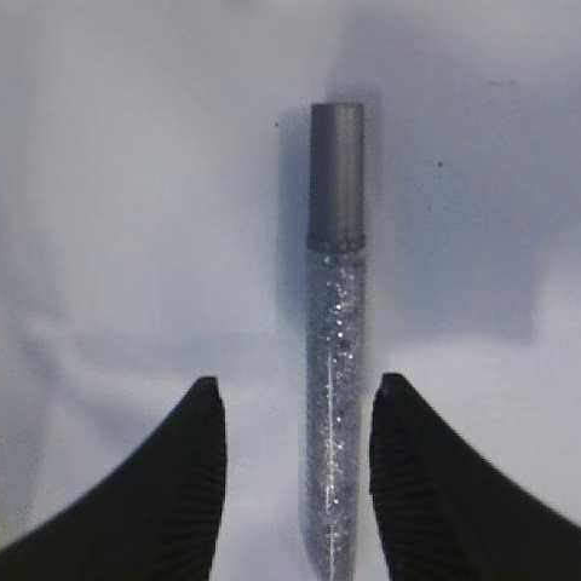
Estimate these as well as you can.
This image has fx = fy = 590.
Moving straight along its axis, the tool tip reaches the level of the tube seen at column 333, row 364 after 0.7 inches.
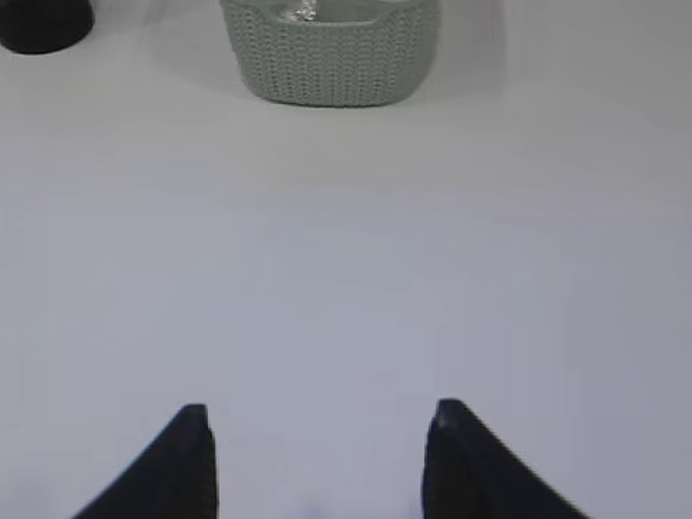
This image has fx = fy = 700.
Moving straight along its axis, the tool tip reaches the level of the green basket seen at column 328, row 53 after 15.0 inches.
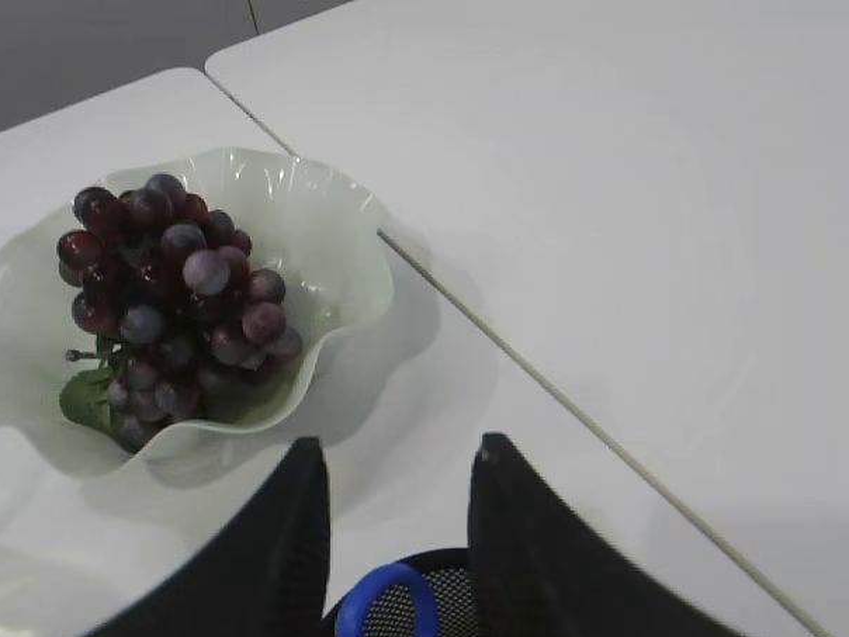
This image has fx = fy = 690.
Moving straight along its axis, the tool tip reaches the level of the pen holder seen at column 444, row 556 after 1.4 inches.
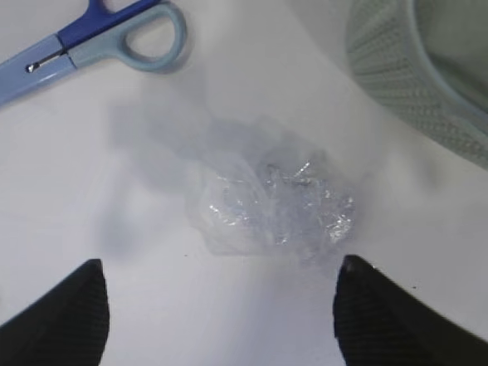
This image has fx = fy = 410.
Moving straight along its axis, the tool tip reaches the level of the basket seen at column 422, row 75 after 0.7 inches.
